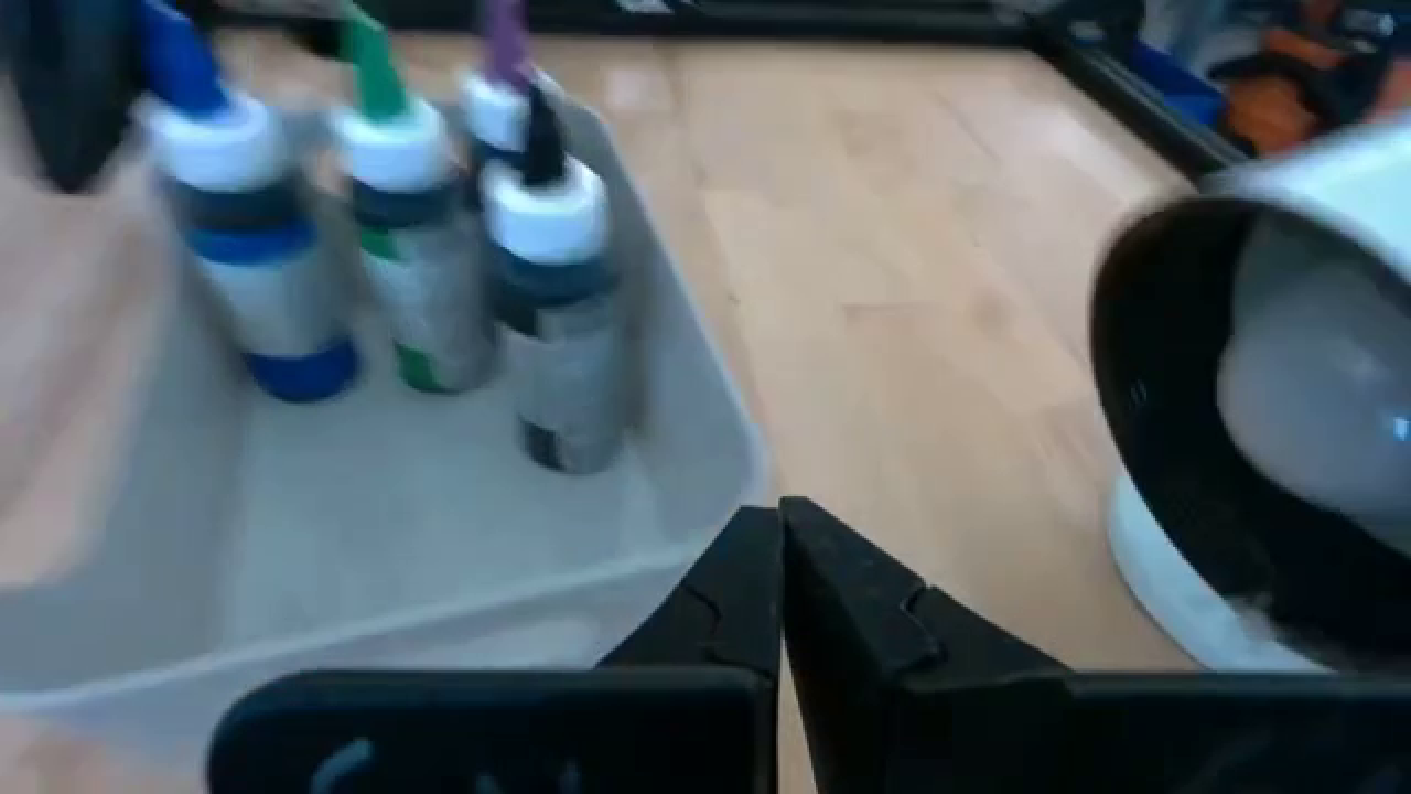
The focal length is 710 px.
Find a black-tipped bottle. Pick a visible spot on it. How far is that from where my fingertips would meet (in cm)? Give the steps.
Where the fingertips would meet: pixel (777, 520), depth: about 10.9 cm
Black-tipped bottle: pixel (545, 199), depth: about 17.4 cm
Forward = object depth - fingertip depth = 17.4 - 10.9 = 6.5 cm
Right of the fingertips: about -5.0 cm
Down from the fingertips: about -6.7 cm
Straight-line distance = sqrt(forward^2 + right^2 + down^2) = sqrt(6.5^2 + (-5.0)^2 + (-6.7)^2) = 10.6 cm
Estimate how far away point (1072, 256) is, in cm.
35.6
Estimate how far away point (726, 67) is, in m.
0.489
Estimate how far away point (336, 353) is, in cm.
24.4
